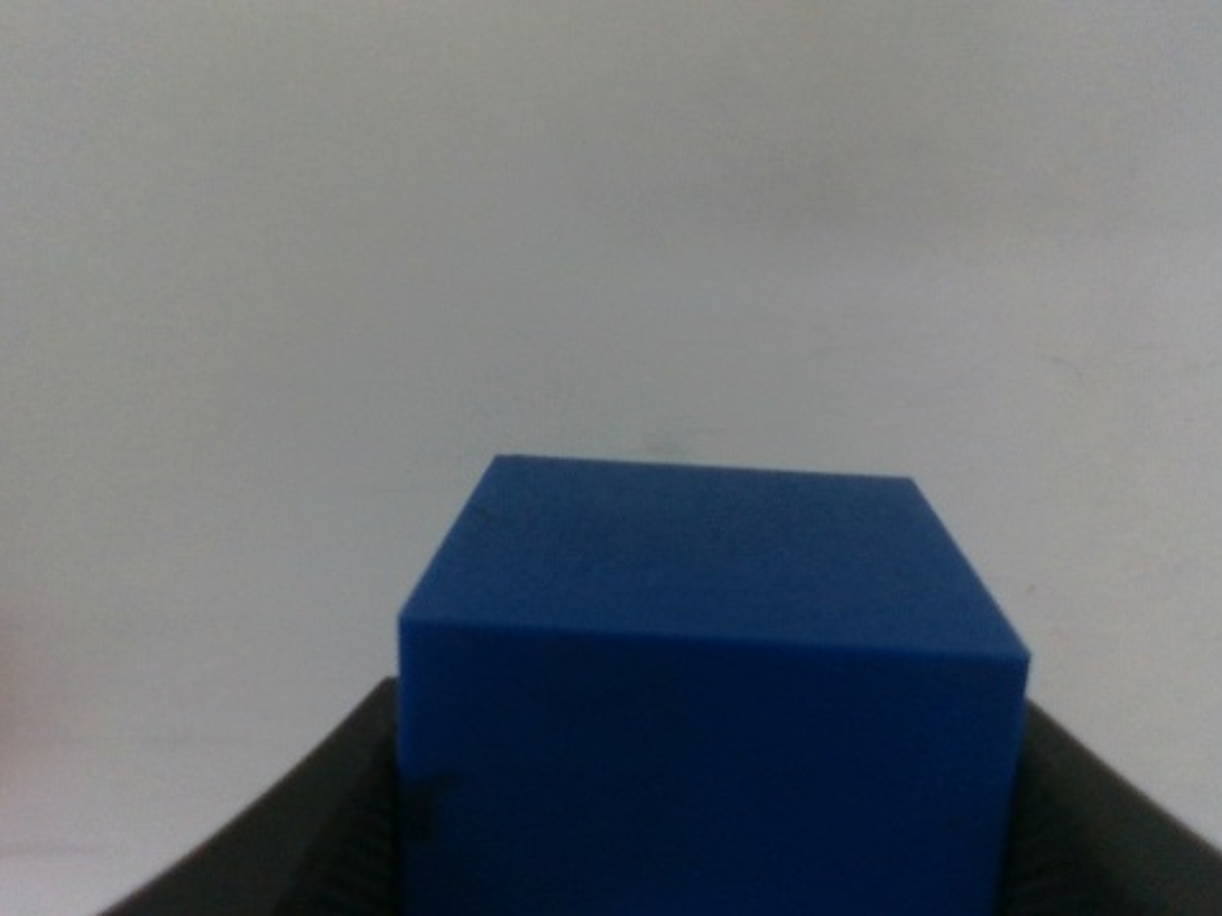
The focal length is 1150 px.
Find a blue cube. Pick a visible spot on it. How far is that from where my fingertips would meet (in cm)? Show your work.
Where the fingertips would meet: at (676, 776), depth: about 11.9 cm
Blue cube: at (715, 662), depth: about 9.7 cm
Forward = object depth - fingertip depth = 9.7 - 11.9 = -2.2 cm
Right of the fingertips: about 0.2 cm
Down from the fingertips: about -1.5 cm
Straight-line distance = sqrt(forward^2 + right^2 + down^2) = sqrt((-2.2)^2 + 0.2^2 + (-1.5)^2) = 2.7 cm
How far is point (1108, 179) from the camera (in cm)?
21.5
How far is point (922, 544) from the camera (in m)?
0.125
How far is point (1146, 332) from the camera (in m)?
0.222
